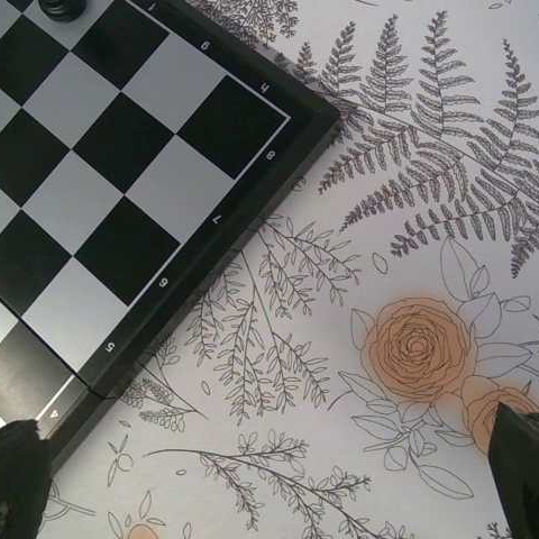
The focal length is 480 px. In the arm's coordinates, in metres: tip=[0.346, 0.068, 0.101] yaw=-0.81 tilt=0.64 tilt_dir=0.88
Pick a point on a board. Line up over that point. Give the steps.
Board: pixel (40, 162)
Going straight down, the gripper lands at: (303, 407)
Gap right in the picture: about -0.106 m
Gap up in the picture: about 0.098 m
Picture right, in the arm's axes = (cos(yaw), sin(yaw)) = (cos(-0.81), sin(-0.81)) = (0.689, -0.724)
Picture up, in the arm's axes = (-sin(yaw), cos(yaw)) = (0.724, 0.689)
Move = gap right * picture right + gap up * picture up = -0.106 * (0.689, -0.724) + 0.098 * (0.724, 0.689) = (-0.002, 0.144) m
Target = tip + move = (0.346, 0.068) + (-0.002, 0.144) = (0.344, 0.212) m
Distance to move = sqrt((-0.002)^2 + 0.144^2) = 0.144 m
Lined up already (within 0.02 m)? 0.144 >= 0.02, so no
